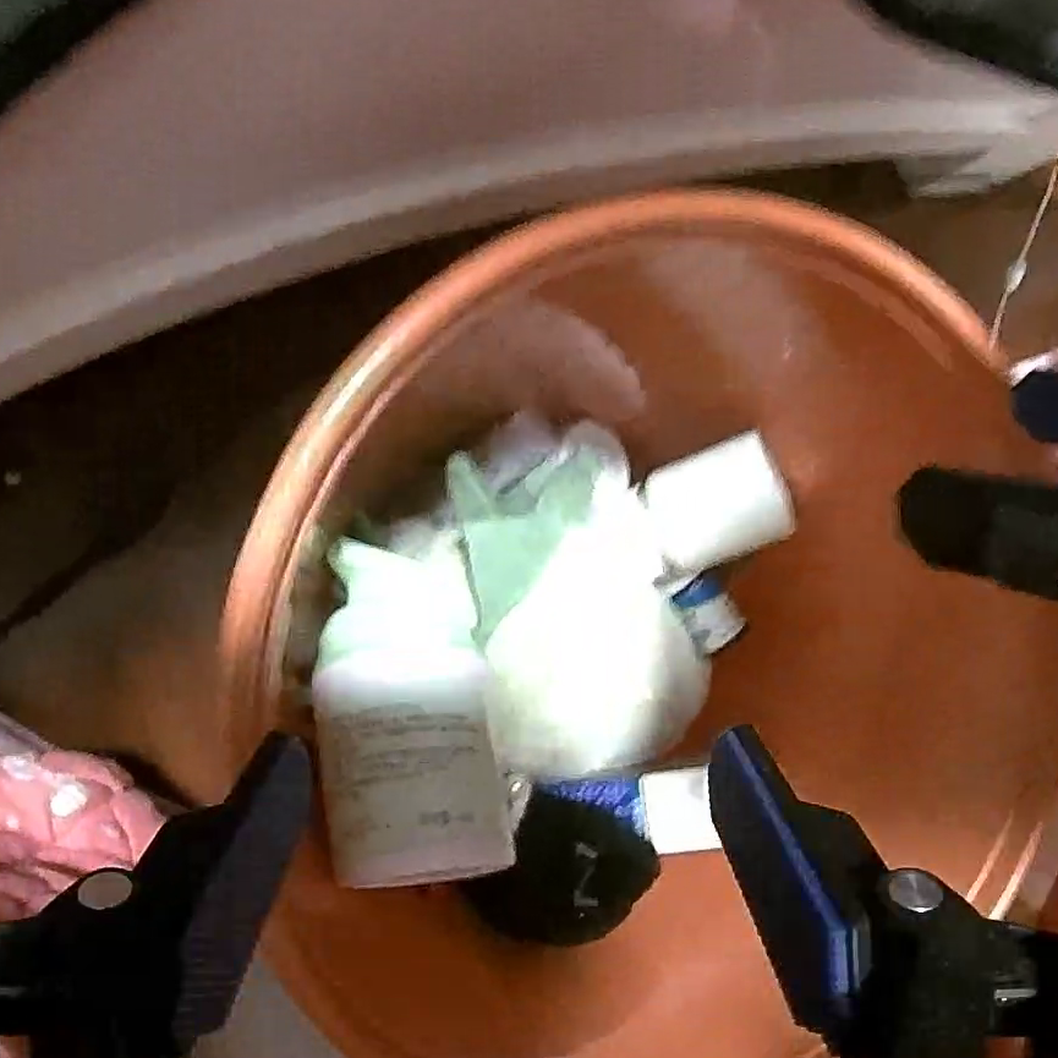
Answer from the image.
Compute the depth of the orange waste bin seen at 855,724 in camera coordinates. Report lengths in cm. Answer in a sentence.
The orange waste bin seen at 855,724 appears at a camera distance of 26.7 cm.
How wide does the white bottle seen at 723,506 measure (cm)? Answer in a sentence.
A grasp on the white bottle seen at 723,506 requires a jaw opening of about 5.2 cm.
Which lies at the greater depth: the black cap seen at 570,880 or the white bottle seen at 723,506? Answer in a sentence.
Of the black cap seen at 570,880 and the white bottle seen at 723,506, the more remote from the camera is the white bottle.
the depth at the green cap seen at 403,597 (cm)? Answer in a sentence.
The z-distance from the camera to the green cap seen at 403,597 is 20.0 cm.
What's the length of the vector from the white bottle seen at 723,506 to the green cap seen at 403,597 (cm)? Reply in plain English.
Straight-line distance, the white bottle seen at 723,506 to the green cap seen at 403,597: 12.4 cm.
